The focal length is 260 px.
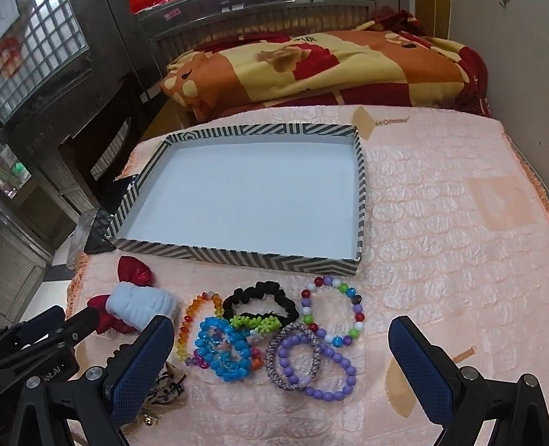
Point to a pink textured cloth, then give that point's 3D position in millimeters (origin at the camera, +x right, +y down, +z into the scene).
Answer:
[441, 242], at (195, 19, 253)

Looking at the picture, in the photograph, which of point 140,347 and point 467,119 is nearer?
point 140,347

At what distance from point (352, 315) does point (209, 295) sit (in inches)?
5.82

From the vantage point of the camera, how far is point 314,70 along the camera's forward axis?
0.391m

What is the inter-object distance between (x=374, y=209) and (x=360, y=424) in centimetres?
23.6

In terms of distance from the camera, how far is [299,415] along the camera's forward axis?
0.575ft

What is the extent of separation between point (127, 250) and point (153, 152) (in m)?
0.218

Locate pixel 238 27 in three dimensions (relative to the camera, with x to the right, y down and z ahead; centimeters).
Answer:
(-9.7, -53.9, 54.2)

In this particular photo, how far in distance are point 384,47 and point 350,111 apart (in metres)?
0.166

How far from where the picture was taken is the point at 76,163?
393mm

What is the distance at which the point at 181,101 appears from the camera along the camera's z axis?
420mm

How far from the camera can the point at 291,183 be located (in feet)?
1.100

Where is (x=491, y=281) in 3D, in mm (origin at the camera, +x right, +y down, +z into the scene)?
(251, 61, 210)

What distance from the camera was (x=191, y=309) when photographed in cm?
24.8

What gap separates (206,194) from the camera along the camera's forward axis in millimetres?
351

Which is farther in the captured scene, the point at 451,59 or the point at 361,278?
the point at 451,59

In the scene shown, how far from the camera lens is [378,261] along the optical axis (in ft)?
0.829

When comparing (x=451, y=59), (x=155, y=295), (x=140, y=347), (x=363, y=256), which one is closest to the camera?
(x=140, y=347)
